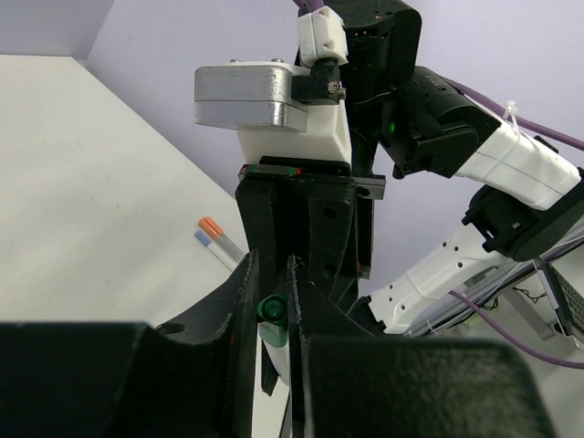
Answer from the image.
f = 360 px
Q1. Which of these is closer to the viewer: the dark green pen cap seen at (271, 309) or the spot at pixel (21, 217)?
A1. the dark green pen cap seen at (271, 309)

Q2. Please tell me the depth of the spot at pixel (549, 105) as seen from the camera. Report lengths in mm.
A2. 661 mm

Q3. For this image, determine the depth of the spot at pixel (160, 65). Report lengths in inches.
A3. 29.8 in

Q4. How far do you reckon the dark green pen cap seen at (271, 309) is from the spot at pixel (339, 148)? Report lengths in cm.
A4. 9.0 cm

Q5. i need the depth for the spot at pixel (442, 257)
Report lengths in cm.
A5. 49.0 cm

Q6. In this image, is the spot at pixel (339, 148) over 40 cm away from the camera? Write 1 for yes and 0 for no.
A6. 0

